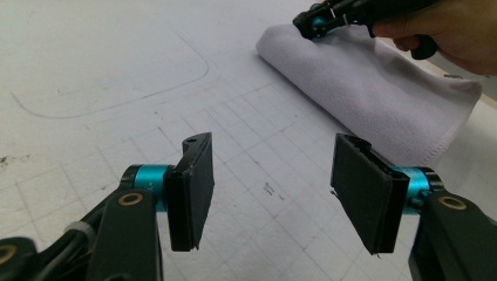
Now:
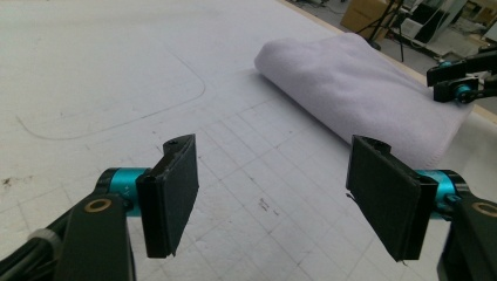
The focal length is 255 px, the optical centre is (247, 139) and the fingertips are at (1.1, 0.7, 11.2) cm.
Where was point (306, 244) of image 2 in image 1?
[312, 229]
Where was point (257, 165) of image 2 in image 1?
[262, 149]
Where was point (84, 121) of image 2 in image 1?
[83, 99]
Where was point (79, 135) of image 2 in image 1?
[77, 114]
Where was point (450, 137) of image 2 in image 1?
[454, 130]
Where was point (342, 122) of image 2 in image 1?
[342, 112]
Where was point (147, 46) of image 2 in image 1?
[147, 23]
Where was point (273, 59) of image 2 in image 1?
[274, 43]
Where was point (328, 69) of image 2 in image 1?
[331, 55]
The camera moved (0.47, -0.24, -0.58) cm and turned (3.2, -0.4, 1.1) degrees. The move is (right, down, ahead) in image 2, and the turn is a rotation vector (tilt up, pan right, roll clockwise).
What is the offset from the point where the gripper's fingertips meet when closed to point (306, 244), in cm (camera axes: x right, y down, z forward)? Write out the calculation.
Match in image 1: (312, 229)
Lens distortion: small
Corrected for the turn = (312, 229) rotated by (-3.2, 0.4, -1.1) degrees = (317, 244)
Shift in x = 317 - 306 = 11 px
Pixels from centre = 317 - 247 = 70 px
Depth = (focal length * move right - pixels from centre * move ahead) / shift = (255 * 0.47 - 70 * (-0.58)) / 11 = (119.85 - (-40.6)) / 11 = 160.45 / 11 = 14.6 cm
Right of the camera = (x - centre x) * depth / focal length = (306 - 247) * 14.6 / 255 = 3.4 cm
Down from the camera = (y - centre y) * depth / focal length = (244 - 139) * 14.6 / 255 = 6.0 cm
From the fingertips = (right, down, depth) - fingertips = (3.4, 6.0, 14.6) - (1.1, 0.7, 11.2) = (2.3, 5.3, 3.4) cm
Is that point where the fingertips would close? no
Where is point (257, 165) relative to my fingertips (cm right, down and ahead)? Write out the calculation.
Match in image 1: (262, 149)
Lens distortion: small
Corrected for the turn = (262, 149) rotated by (-3.2, 0.4, -1.1) degrees = (264, 163)
Shift in x = 264 - 257 = 7 px, too small to triangulate
Estimated depth ≈ 18.7 cm
Right of the camera = (x - centre x) * depth / focal length = (257 - 247) * 18.7 / 255 = 0.7 cm
Down from the camera = (y - centre y) * depth / focal length = (165 - 139) * 18.7 / 255 = 1.9 cm
From the fingertips = (right, down, depth) - fingertips = (0.7, 1.9, 18.7) - (1.1, 0.7, 11.2) = (-0.4, 1.2, 7.5) cm
Is that point where the fingertips would close? no
